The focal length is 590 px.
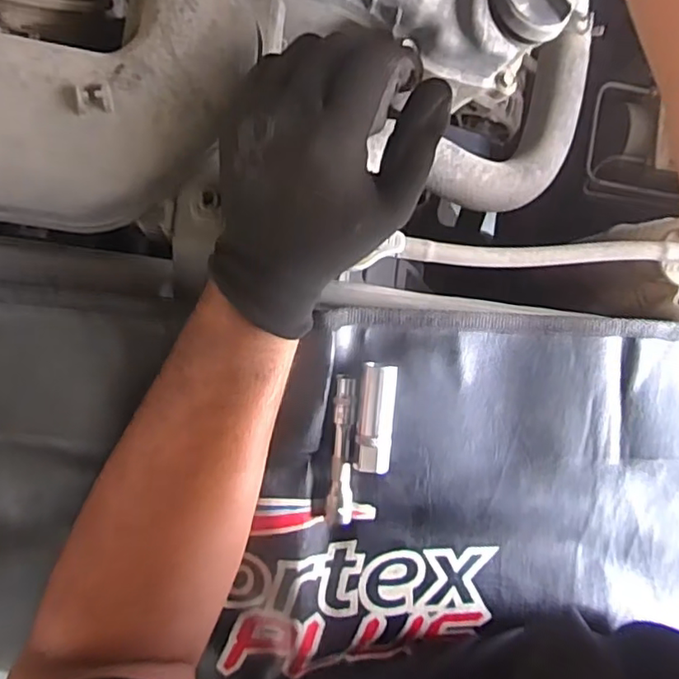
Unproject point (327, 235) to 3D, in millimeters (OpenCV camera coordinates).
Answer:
(-6, -50, 287)

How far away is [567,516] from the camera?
39.9 centimetres

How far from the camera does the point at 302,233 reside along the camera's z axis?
0.932 feet

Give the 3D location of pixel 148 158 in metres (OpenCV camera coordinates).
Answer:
(-0.100, -0.094, 0.311)

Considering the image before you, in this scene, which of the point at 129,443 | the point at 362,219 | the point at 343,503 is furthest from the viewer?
the point at 343,503

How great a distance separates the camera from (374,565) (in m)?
0.394

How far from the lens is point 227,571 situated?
341 millimetres

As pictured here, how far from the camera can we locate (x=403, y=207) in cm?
29.9

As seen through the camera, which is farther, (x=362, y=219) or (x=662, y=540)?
(x=662, y=540)

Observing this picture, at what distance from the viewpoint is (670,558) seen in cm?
41.8

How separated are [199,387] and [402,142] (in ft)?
0.530

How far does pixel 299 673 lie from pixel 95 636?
155mm

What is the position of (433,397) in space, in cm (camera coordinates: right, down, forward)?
(6.0, 3.7, 38.2)

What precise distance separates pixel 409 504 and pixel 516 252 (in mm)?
182

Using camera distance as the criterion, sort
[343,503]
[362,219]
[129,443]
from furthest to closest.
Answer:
[343,503], [129,443], [362,219]

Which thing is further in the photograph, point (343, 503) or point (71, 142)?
point (343, 503)

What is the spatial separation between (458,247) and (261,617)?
275 mm

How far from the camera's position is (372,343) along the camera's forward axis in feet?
1.236

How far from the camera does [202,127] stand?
1.023ft

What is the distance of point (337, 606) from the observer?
39.0 cm

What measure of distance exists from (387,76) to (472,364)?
0.632 feet

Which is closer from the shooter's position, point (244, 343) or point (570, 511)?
point (244, 343)

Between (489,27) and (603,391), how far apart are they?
0.838 feet
